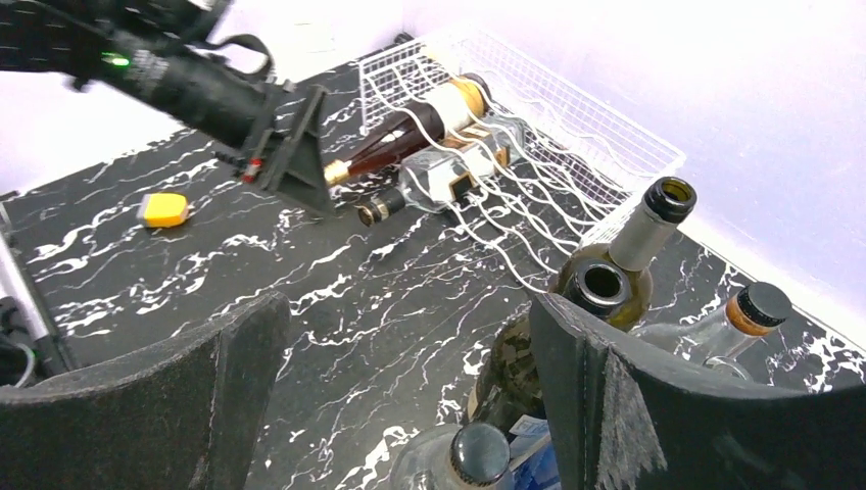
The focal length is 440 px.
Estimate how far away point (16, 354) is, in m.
0.434
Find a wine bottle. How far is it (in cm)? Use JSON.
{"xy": [443, 109], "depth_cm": 64.9}
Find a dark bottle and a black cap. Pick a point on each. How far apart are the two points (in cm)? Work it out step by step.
Dark bottle: at (507, 405), depth ~ 31.4 cm
Black cap: at (479, 443), depth ~ 21.1 cm
Offset across the image ~ 3.5 cm
Depth offset = 31.4 - 21.1 = 10.3 cm
Distance = sqrt(offset across the image**2 + depth offset**2) = sqrt(3.5**2 + 10.3**2) = 10.9 cm
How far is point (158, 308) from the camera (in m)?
0.510
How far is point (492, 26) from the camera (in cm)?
75.3
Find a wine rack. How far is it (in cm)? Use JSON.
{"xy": [603, 153], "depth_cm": 70.0}
